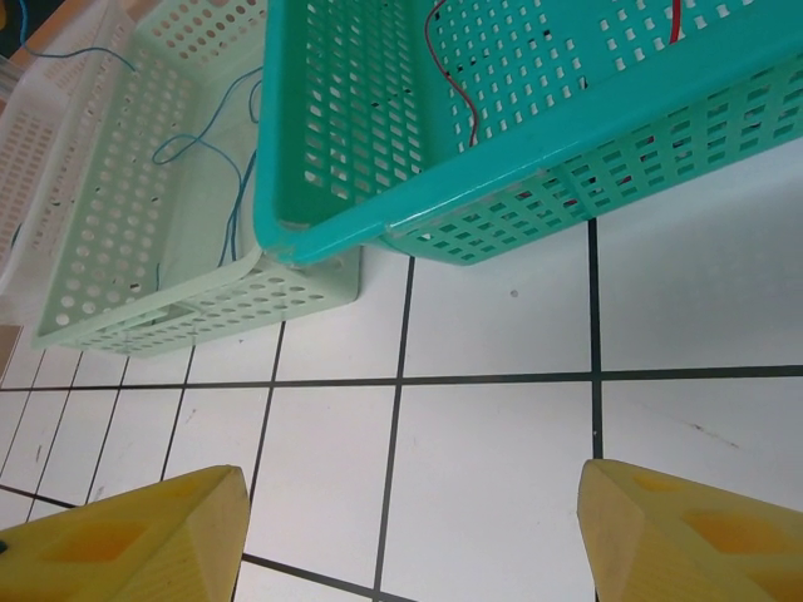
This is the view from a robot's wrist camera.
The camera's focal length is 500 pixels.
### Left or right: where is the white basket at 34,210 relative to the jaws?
Going by the photo, left.

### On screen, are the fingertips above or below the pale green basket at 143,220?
In the image, the fingertips are below the pale green basket at 143,220.

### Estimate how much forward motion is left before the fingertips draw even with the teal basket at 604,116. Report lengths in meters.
Around 0.060 meters to go.

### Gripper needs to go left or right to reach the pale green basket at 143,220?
Left, no doubt.

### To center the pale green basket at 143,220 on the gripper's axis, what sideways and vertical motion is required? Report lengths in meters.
Move 0.239 meters to the left and 0.058 meters down.

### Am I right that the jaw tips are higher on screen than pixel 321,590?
Yes.

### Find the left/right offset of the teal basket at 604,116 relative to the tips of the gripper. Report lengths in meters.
From here, 0.047 meters to the right.

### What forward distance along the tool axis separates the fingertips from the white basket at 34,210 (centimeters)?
That'd be 31.1 centimeters.

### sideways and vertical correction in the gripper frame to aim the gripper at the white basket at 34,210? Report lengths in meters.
The alignment correction needed for the white basket at 34,210 in gripper coordinates is 0.293 meters to the left and 0.032 meters down.

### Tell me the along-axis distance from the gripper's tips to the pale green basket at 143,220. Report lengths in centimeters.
The pale green basket at 143,220: 36.9 centimeters.

